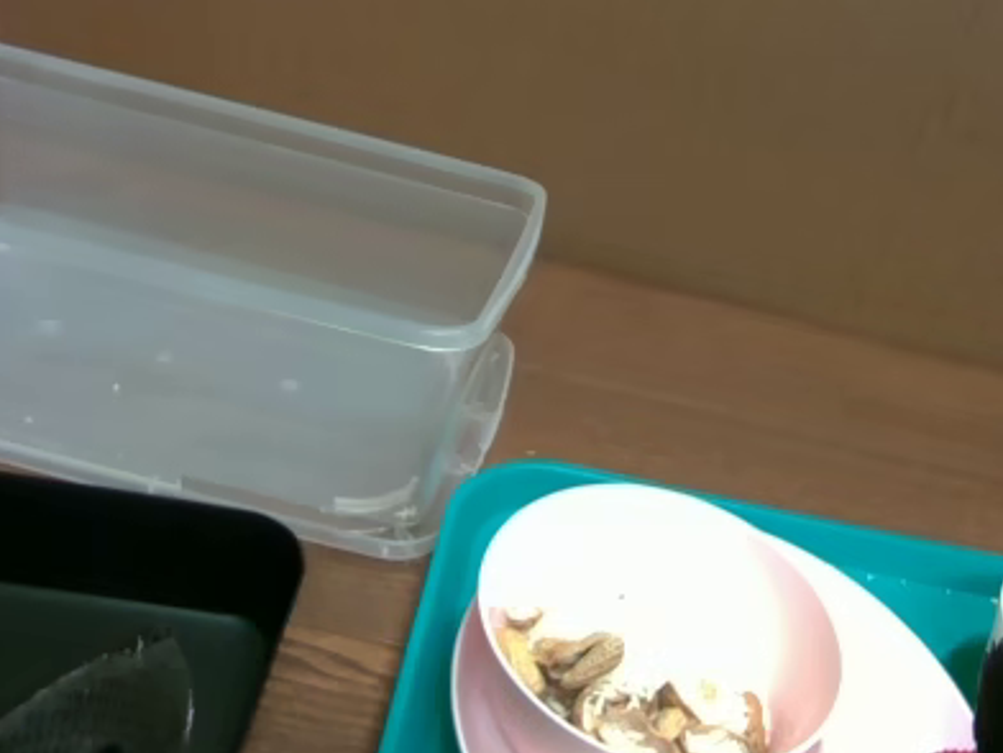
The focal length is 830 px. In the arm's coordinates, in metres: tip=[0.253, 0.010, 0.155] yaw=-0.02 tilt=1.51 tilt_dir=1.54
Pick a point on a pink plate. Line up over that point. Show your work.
Pink plate: at (922, 703)
Spot straight below the gripper: below the picture
Error right in the picture: about 0.166 m
Error up in the picture: about 0.139 m
Picture right, in the arm's axes = (cos(yaw), sin(yaw)) = (cos(-0.02), sin(-0.02)) = (1.000, -0.020)
Picture up, in the arm's axes = (-sin(yaw), cos(yaw)) = (0.020, 1.000)
Move = error right * picture right + error up * picture up = 0.166 * (1.000, -0.020) + 0.139 * (0.020, 1.000) = (0.169, 0.136) m
New position = tip + move = (0.253, 0.010) + (0.169, 0.136) = (0.422, 0.146) m
Distance to move = sqrt(0.169^2 + 0.136^2) = 0.217 m
Lined up to begin with (within 0.02 m)? 0.217 >= 0.02, so no
